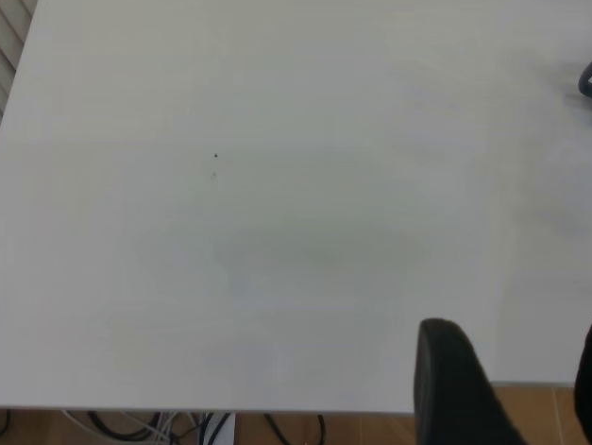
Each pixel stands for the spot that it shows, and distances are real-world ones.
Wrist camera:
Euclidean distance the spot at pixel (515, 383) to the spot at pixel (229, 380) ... 0.223 m.
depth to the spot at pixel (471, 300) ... 0.480 m.
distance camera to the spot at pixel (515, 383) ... 0.450 m.
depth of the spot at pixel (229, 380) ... 0.458 m.
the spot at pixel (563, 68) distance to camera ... 0.584 m.
